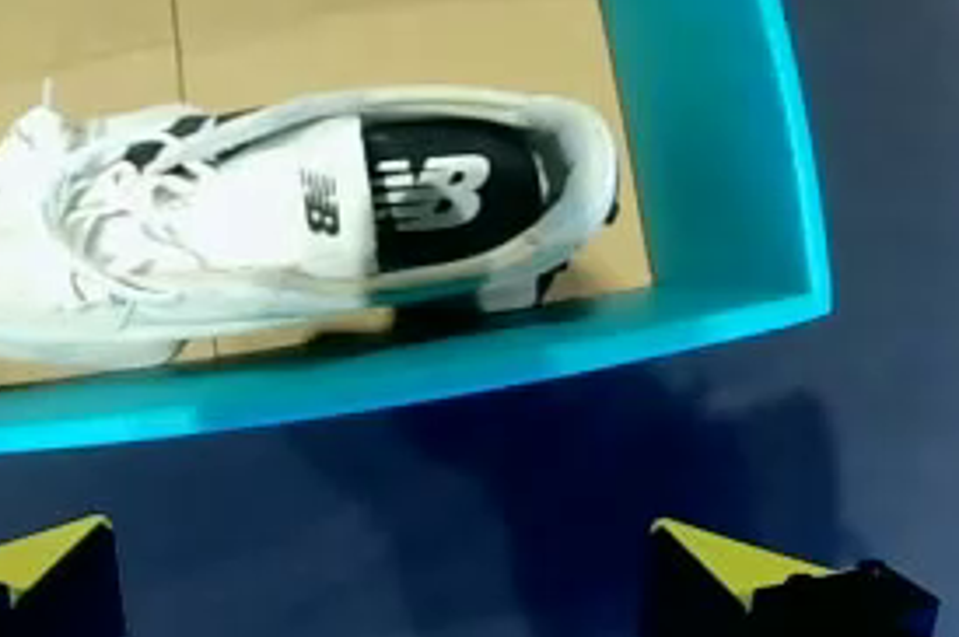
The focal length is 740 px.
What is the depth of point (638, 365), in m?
0.35
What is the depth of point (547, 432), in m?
0.34
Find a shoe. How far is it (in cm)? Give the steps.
Position in the image: (131, 236)
Opposite edges: (259, 109), (270, 326)
Size in the image = √((270 - 259)² + (326 - 109)²) = 217 px
Physical size ≈ 7.2 cm
Depth = focal length · physical size / size in the image = 740 · 7.2 / 217 = 24.6 cm
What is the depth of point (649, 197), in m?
0.33
